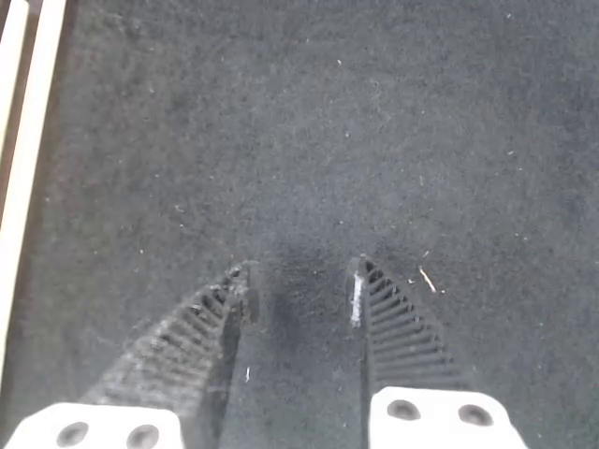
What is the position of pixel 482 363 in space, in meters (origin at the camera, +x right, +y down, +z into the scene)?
(0.056, 0.045, 0.138)

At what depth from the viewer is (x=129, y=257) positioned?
0.438ft

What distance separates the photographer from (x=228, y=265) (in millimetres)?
135

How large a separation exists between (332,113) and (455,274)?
66mm

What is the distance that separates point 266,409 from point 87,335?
0.061 meters

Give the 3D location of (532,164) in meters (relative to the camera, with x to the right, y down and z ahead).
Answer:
(0.074, -0.020, 0.140)

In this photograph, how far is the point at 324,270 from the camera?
0.447 ft

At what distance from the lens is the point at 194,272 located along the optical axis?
134mm

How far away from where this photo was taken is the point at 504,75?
14.1cm

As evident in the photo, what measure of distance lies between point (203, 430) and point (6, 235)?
92mm

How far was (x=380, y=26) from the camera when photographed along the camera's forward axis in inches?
5.46

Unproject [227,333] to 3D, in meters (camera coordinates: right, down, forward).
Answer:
(-0.021, 0.028, 0.110)

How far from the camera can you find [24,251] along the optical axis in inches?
5.19

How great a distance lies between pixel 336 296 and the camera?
0.136m

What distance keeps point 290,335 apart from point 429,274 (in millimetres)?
49

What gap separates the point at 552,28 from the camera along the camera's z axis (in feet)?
0.465

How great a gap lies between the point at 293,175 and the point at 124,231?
0.056 meters

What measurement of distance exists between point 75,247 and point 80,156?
2.9 cm
